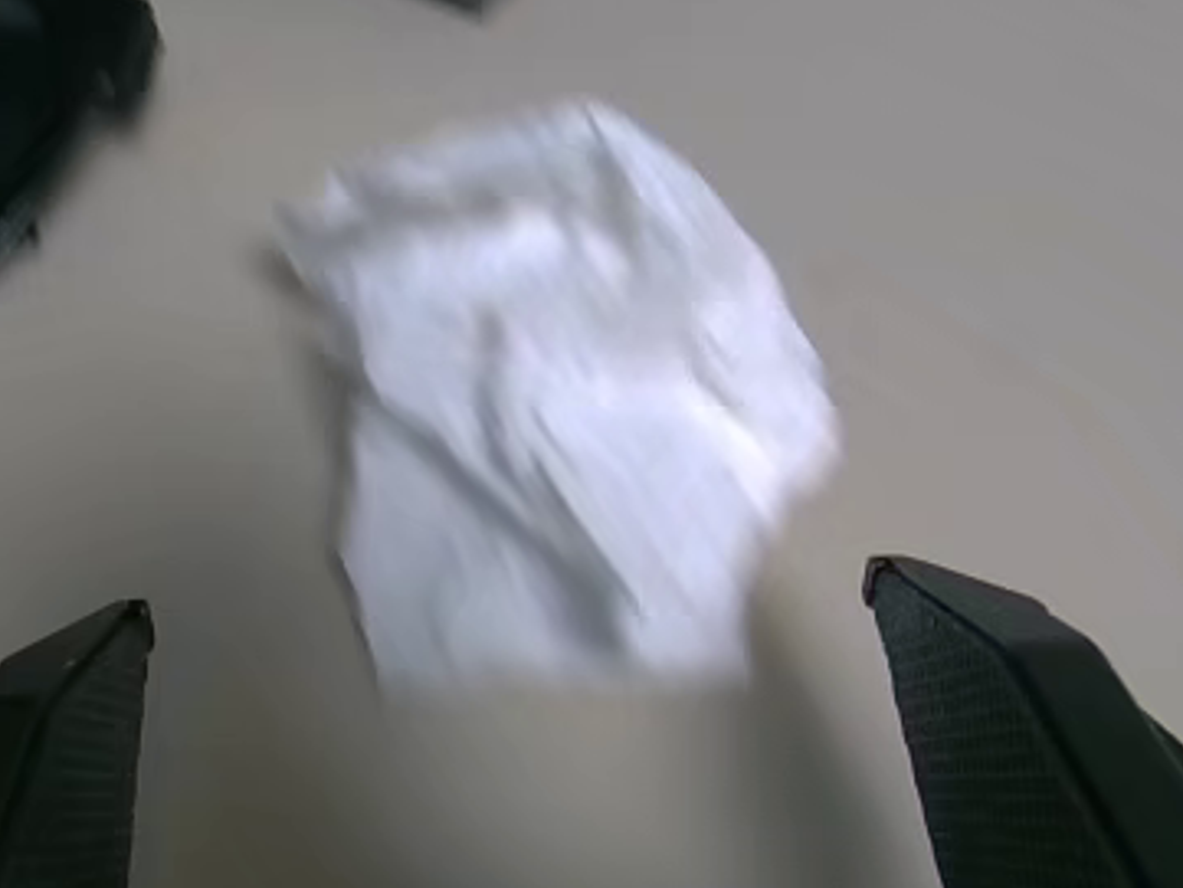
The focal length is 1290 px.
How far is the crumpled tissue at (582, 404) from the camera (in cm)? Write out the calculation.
Real size ≈ 6.0 cm
Endpoints: (344, 452), (816, 358)
Size in the image = √((816 - 344)² + (452 - 358)²) = 481 px
Distance = focal length × real size / size in the image = 1290 × 6.0 / 481 = 16.1 cm
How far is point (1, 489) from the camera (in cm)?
15.2
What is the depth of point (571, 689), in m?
0.140
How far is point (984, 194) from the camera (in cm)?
19.0
